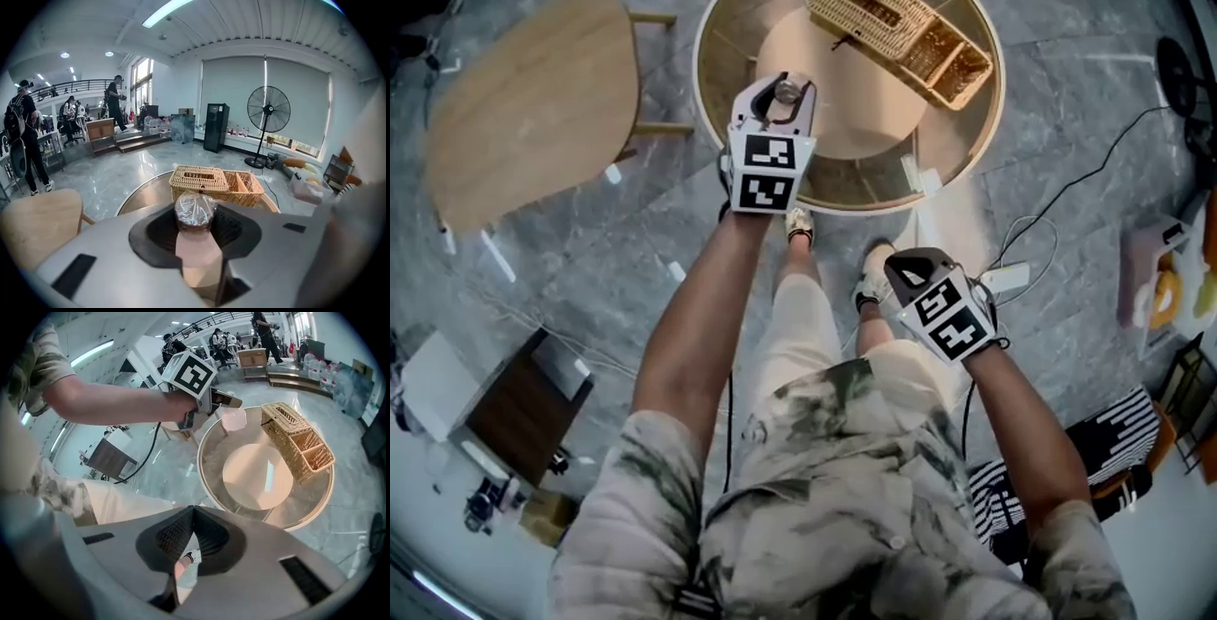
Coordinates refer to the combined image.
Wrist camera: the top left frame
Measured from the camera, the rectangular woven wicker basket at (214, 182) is 1ft away.
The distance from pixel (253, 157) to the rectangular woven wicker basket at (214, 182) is 8ft.
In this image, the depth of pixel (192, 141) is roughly 10ft.
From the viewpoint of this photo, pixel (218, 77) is 7ft away.
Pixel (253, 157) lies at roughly 7ft from the camera.
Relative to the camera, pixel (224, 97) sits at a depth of 7ft.
